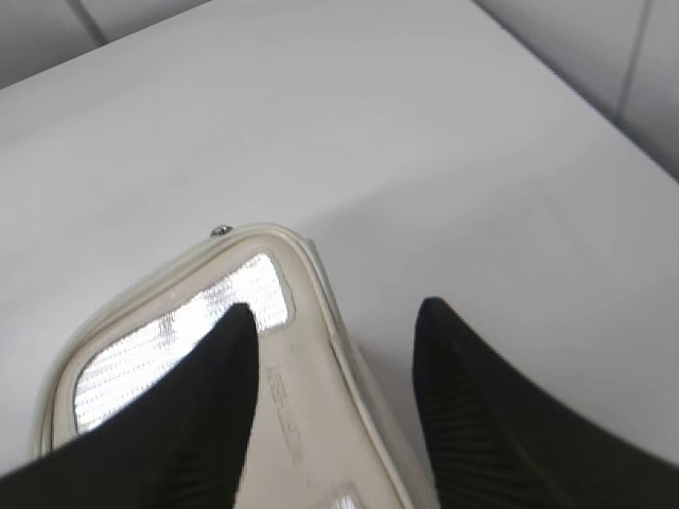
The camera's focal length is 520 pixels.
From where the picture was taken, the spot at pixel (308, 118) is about 19.2 inches away.
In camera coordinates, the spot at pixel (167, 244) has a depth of 17.4 inches.
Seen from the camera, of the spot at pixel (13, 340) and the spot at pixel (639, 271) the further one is the spot at pixel (13, 340).
